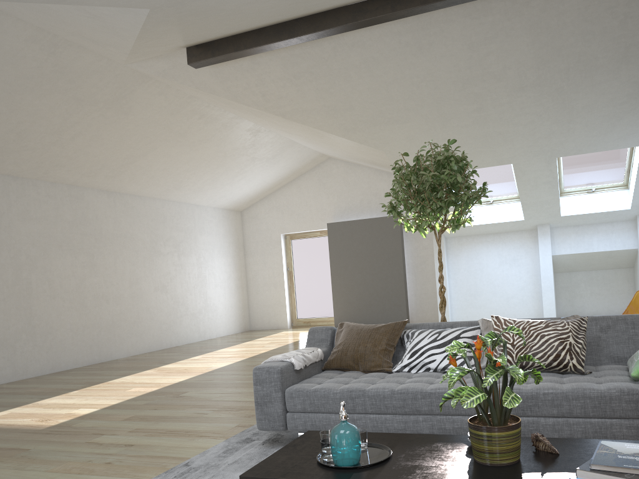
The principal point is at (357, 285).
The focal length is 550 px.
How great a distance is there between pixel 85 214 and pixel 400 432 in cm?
742

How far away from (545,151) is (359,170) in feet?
16.4

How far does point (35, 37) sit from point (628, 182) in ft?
26.9

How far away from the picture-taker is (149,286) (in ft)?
32.4

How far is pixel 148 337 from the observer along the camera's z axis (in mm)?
9778

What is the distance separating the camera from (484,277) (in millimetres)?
10143

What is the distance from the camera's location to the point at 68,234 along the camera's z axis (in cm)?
833

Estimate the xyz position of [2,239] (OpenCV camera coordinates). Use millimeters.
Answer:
(-4711, -606, 7349)

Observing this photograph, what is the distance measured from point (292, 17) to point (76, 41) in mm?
2231

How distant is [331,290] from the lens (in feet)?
40.6

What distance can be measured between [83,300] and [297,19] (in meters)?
5.52

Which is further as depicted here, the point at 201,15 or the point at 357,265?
the point at 357,265

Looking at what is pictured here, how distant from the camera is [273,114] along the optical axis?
711 centimetres

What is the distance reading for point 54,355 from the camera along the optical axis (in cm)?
797

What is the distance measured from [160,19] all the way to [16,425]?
11.5ft

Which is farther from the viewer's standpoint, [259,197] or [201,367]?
[259,197]

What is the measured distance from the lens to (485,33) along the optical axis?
18.5 feet

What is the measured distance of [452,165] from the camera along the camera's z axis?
3.86 meters

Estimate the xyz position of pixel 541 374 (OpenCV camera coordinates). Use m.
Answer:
(1.05, 0.51, 3.14)

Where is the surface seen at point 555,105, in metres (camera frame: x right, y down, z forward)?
(2.35, -2.15, 6.61)

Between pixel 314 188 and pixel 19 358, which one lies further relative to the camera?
pixel 314 188

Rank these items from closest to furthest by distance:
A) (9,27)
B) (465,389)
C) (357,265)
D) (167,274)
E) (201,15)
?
(465,389) < (201,15) < (9,27) < (167,274) < (357,265)

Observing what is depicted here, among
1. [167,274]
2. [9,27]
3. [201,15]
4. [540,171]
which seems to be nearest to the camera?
[201,15]
